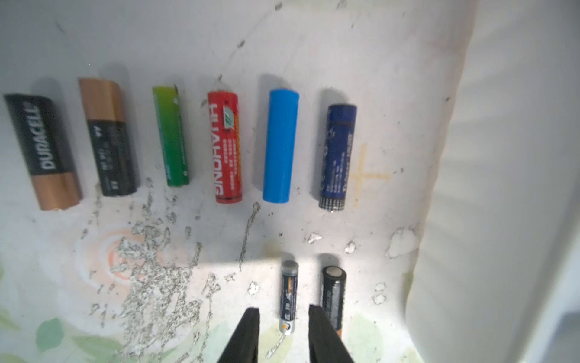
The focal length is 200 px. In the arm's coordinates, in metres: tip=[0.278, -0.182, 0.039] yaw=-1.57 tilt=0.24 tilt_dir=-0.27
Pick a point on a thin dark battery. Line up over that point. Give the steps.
Thin dark battery: pixel (288, 266)
Where the gripper would land: (282, 277)
Error right in the image ~ 0.004 m
Error up in the image ~ 0.005 m
Image right, in the arm's axes = (cos(yaw), sin(yaw)) = (cos(-1.57), sin(-1.57)) = (0.001, -1.000)
Image up, in the arm's axes = (-sin(yaw), cos(yaw)) = (1.000, 0.001)
Move = error right * image right + error up * image up = 0.004 * (0.001, -1.000) + 0.005 * (1.000, 0.001) = (0.005, -0.004) m
Goal = tip + move = (0.278, -0.182) + (0.005, -0.004) = (0.283, -0.186) m
Distance to move = sqrt(0.005**2 + (-0.004)**2) = 0.006 m
Lined up before moving (within 0.02 m)? 0.006 < 0.02, so yes
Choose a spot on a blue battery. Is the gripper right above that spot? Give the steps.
Blue battery: pixel (341, 116)
Where the gripper would land: (282, 277)
Error right in the image ~ 0.027 m
Error up in the image ~ 0.081 m
Image right, in the arm's axes = (cos(yaw), sin(yaw)) = (cos(-1.57), sin(-1.57)) = (0.001, -1.000)
Image up, in the arm's axes = (-sin(yaw), cos(yaw)) = (1.000, 0.001)
Move = error right * image right + error up * image up = 0.027 * (0.001, -1.000) + 0.081 * (1.000, 0.001) = (0.081, -0.027) m
Goal = tip + move = (0.278, -0.182) + (0.081, -0.027) = (0.359, -0.209) m
Distance to move = sqrt(0.081**2 + (-0.027)**2) = 0.085 m
Lined up (within 0.02 m)? 0.085 >= 0.02, so no
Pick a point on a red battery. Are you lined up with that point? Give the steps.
Red battery: pixel (222, 101)
Where the gripper would land: (282, 277)
Error right in the image ~ -0.026 m
Error up in the image ~ 0.086 m
Image right, in the arm's axes = (cos(yaw), sin(yaw)) = (cos(-1.57), sin(-1.57)) = (0.001, -1.000)
Image up, in the arm's axes = (-sin(yaw), cos(yaw)) = (1.000, 0.001)
Move = error right * image right + error up * image up = -0.026 * (0.001, -1.000) + 0.086 * (1.000, 0.001) = (0.086, 0.026) m
Goal = tip + move = (0.278, -0.182) + (0.086, 0.026) = (0.364, -0.156) m
Distance to move = sqrt(0.086**2 + 0.026**2) = 0.090 m
Lined up (within 0.02 m)? 0.090 >= 0.02, so no
